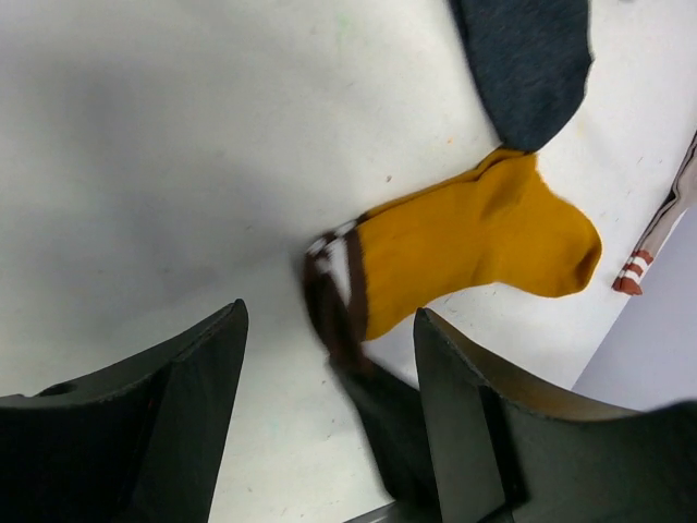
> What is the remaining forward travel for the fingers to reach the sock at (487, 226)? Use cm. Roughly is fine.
Around 11cm
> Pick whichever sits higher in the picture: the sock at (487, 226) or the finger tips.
The sock at (487, 226)
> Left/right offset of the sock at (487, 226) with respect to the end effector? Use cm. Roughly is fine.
10cm to the right
